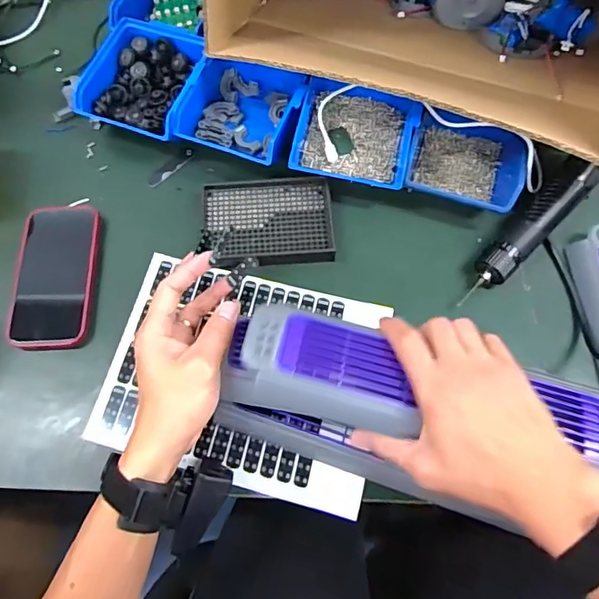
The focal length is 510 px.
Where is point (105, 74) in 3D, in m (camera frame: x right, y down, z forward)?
(-0.223, -0.260, 0.546)

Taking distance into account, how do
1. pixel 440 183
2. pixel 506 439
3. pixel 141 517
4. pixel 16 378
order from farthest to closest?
pixel 440 183 → pixel 16 378 → pixel 141 517 → pixel 506 439

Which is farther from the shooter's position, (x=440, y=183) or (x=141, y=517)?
(x=440, y=183)

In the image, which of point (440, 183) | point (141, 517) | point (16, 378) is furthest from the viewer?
point (440, 183)

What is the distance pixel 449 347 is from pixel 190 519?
24.3 cm

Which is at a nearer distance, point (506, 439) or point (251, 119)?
point (506, 439)

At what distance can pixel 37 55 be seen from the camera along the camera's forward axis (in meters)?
0.615

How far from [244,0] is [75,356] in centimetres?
42.5

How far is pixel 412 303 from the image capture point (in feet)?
1.681

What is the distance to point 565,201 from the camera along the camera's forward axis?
507 mm

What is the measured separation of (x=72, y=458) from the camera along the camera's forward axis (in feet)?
1.535

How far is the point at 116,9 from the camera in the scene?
57.0 centimetres

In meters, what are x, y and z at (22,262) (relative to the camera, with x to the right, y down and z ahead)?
(-0.288, -0.040, 0.511)

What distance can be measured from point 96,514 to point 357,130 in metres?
0.439

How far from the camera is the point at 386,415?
0.396 metres

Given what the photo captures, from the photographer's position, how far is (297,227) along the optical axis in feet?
1.717

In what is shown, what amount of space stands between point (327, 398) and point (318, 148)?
278 millimetres

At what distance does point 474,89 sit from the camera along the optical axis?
53.5 cm

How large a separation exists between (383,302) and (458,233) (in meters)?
0.111

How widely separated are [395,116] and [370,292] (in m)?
0.201

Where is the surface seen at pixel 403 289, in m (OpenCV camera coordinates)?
(0.102, -0.013, 0.518)

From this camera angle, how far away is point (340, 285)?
1.694 feet
